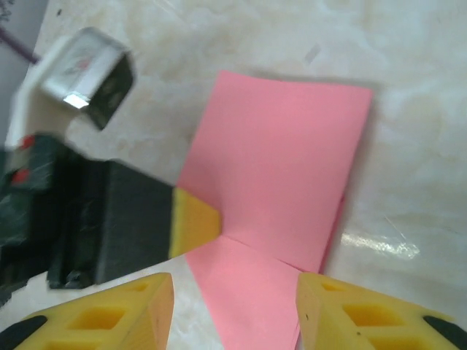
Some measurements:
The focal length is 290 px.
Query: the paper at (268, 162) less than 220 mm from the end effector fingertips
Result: Yep
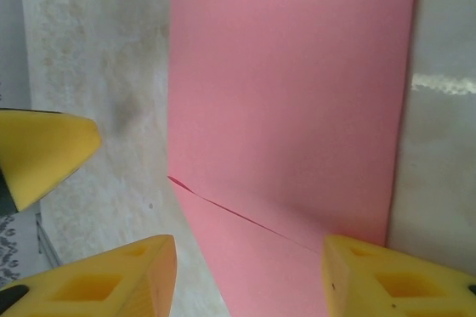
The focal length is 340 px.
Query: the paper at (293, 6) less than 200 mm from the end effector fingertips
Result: Yep
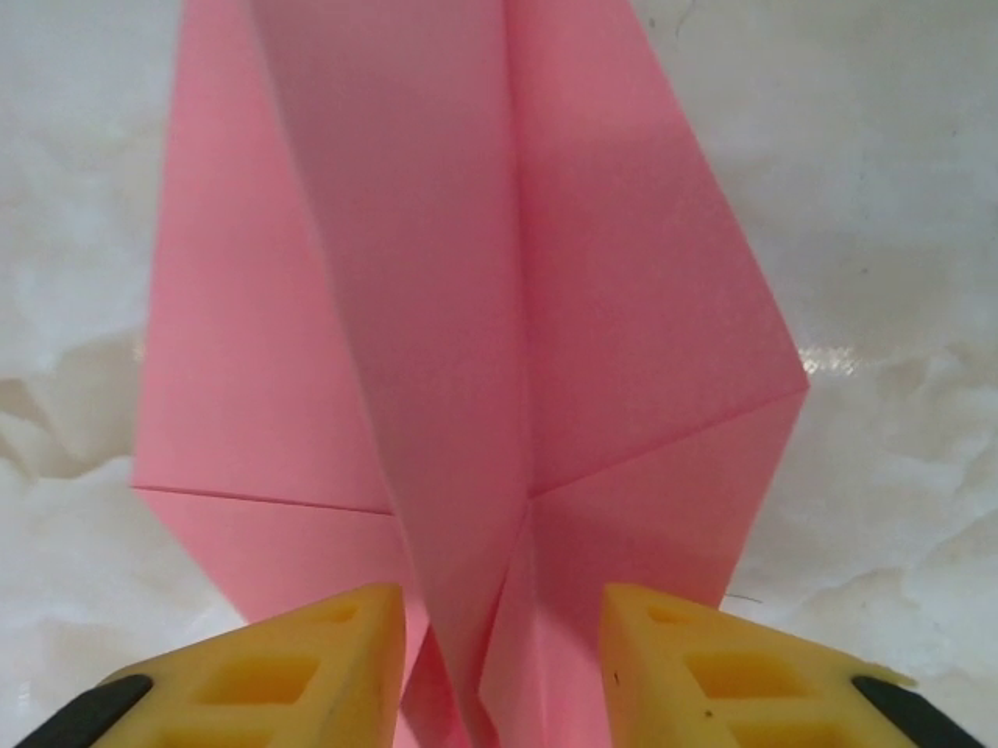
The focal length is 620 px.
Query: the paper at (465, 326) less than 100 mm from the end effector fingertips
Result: Yep
